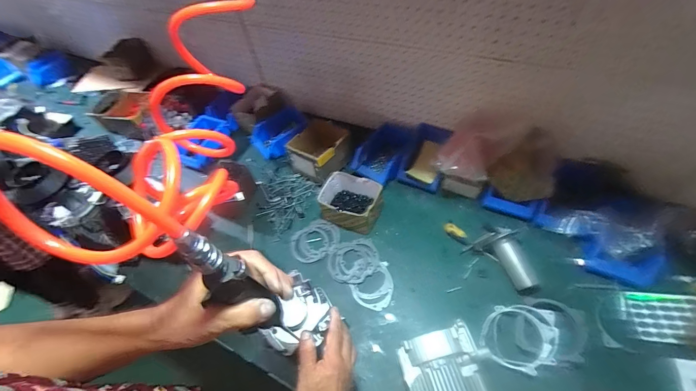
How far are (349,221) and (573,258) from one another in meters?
0.532

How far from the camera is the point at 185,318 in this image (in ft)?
1.034

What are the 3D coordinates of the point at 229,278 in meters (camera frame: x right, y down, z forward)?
(-0.110, 0.077, 0.293)

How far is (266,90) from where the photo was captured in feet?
3.715

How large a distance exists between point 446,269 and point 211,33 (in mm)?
1046

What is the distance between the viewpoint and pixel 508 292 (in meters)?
0.705

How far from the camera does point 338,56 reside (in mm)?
914

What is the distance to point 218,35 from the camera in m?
1.052

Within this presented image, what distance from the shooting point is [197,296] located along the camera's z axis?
0.319 meters

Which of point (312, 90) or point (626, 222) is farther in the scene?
point (312, 90)

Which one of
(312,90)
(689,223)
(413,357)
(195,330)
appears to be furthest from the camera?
(312,90)

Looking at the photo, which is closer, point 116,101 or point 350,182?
point 350,182

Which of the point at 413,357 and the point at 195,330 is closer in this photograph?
the point at 195,330

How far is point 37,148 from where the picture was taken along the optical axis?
7.41 inches

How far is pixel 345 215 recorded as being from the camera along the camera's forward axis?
79.6 cm

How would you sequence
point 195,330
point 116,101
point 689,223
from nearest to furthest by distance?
point 195,330, point 689,223, point 116,101

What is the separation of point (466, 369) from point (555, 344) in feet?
0.627

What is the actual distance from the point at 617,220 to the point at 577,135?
206 mm

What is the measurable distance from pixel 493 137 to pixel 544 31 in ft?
0.713

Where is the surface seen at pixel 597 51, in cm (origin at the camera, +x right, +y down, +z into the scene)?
(47.5, -27.4, 60.3)

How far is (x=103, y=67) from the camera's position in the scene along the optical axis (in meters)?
1.209

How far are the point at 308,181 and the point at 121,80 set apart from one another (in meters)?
0.843

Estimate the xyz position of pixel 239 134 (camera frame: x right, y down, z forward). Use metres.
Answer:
(-0.392, -0.219, 1.140)
